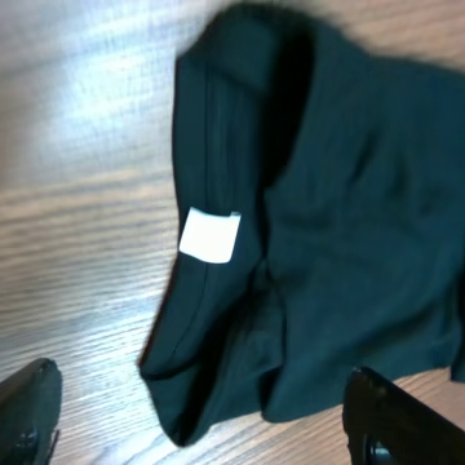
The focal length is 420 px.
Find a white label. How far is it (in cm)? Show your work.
Position in the image: (208, 234)
Opposite edges: (184, 228), (234, 240)
Size in pixels = sqrt((234 - 184)**2 + (240 - 228)**2) = 51 px
True size ~ 2.9 cm
Distance = focal length * true size / size in pixels = 420 * 2.9 / 51 = 23.9 cm
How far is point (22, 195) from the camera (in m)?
0.20
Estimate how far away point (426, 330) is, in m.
0.30
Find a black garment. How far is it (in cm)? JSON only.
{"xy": [389, 162], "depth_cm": 26.5}
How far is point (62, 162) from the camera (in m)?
0.20
